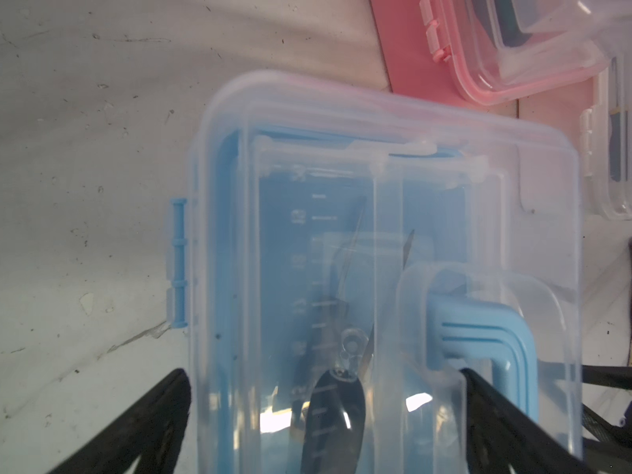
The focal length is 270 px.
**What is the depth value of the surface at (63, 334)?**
About 6.1 in.

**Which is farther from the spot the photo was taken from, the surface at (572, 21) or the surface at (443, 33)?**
The surface at (443, 33).

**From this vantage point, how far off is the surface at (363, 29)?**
About 8.3 in.

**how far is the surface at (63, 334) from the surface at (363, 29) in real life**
About 11.0 in.

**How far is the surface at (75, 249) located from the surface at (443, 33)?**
About 10.0 in.

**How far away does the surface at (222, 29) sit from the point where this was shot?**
About 7.1 in.

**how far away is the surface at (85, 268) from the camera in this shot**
About 6.2 in.

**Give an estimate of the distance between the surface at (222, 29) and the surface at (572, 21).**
About 7.9 in.

